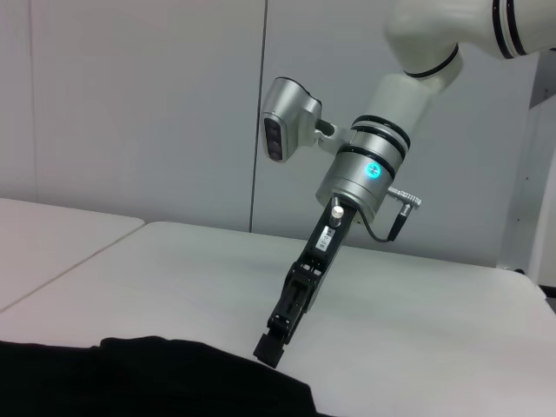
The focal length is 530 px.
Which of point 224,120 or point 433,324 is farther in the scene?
point 224,120

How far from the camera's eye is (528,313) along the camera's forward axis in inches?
24.85

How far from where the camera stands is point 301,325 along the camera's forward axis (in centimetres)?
55.0

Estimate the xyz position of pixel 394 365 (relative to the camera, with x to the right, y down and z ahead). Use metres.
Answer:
(0.113, 0.142, 0.491)

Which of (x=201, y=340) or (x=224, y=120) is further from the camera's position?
(x=224, y=120)

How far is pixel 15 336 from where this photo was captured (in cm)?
48.2

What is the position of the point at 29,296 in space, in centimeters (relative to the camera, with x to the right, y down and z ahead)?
(-25.5, 9.0, 56.4)

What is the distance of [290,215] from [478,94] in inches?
12.60

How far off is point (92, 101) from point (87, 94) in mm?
13

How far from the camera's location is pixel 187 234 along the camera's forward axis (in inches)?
31.84

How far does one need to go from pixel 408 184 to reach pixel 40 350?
1.774ft

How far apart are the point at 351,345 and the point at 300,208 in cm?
33.9

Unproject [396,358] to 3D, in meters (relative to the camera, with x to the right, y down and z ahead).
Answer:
(0.118, 0.140, 0.504)

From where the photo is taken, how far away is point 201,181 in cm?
84.3

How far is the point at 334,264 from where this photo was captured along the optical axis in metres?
0.734

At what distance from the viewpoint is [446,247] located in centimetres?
79.8

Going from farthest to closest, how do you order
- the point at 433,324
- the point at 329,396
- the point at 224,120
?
the point at 224,120 > the point at 433,324 > the point at 329,396

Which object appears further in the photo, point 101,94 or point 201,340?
point 101,94

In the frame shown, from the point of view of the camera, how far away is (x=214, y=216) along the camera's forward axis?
857 mm

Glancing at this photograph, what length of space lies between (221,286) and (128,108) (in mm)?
359

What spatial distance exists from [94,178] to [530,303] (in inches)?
26.27

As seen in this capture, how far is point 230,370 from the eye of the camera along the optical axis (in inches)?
17.68

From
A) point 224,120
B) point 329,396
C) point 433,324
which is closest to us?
point 329,396
